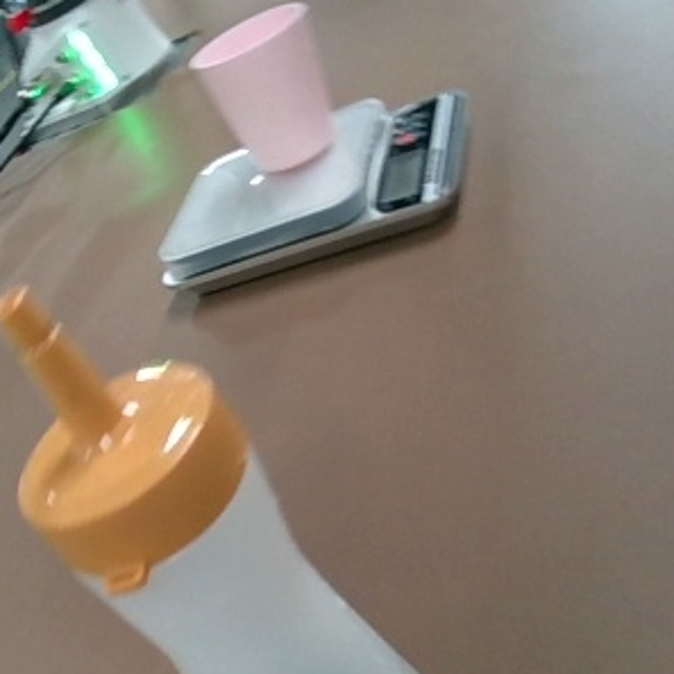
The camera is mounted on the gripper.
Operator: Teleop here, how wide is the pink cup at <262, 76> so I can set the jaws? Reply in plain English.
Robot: Side to side, the width of the pink cup at <262, 76> is about 2.6 inches.
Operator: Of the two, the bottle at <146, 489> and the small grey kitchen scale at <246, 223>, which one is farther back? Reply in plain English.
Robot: In terms of distance to the camera, between the bottle at <146, 489> and the small grey kitchen scale at <246, 223> the larger belongs to the small grey kitchen scale.
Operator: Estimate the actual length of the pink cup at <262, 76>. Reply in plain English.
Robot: The span of the pink cup at <262, 76> along its longest direction is 4.1 inches.
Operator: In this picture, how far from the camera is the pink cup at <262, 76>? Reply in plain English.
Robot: The range from the camera to the pink cup at <262, 76> is 20.9 inches.
